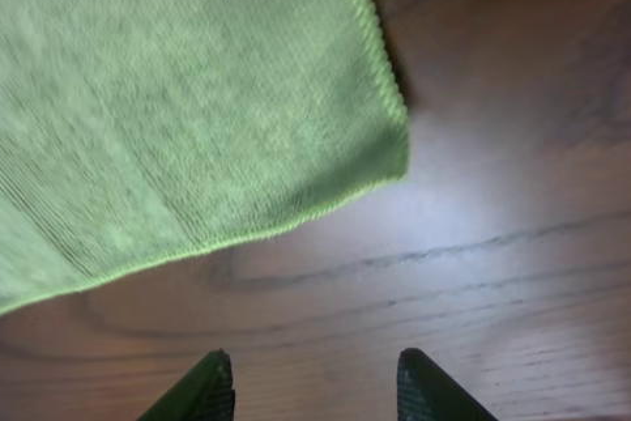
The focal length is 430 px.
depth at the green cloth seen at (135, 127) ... 14 cm
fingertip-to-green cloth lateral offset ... left by 6 cm
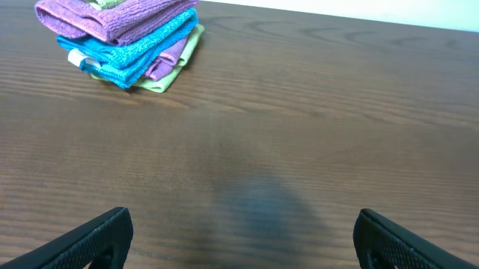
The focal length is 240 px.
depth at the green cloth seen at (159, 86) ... 31 cm
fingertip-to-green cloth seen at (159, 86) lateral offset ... left by 11 cm
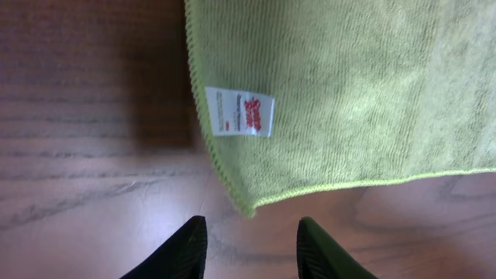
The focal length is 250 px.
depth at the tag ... 12 cm
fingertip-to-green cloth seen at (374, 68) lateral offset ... right by 7 cm
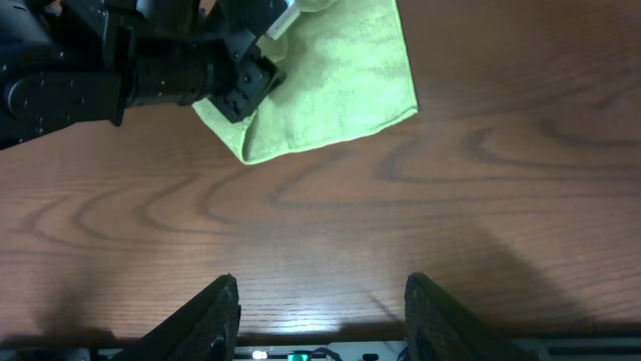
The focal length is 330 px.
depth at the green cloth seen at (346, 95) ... 39 cm
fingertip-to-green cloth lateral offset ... right by 3 cm
